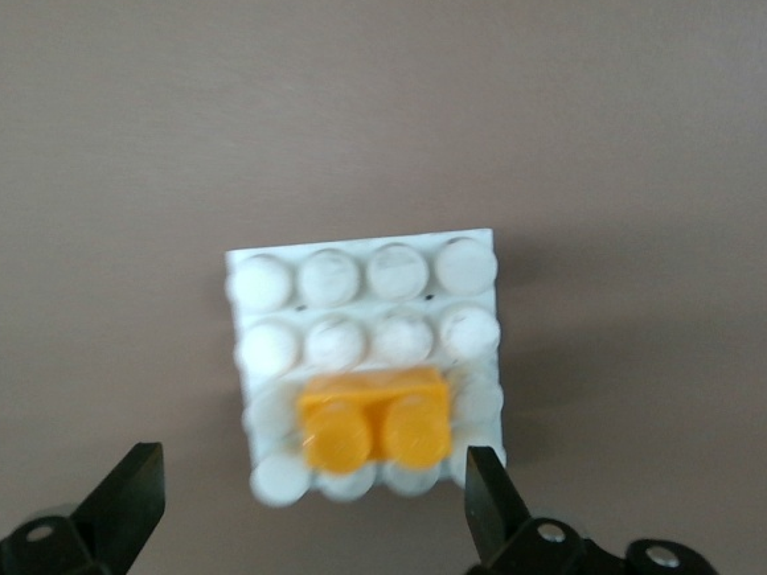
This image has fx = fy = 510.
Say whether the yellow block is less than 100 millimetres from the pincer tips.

yep

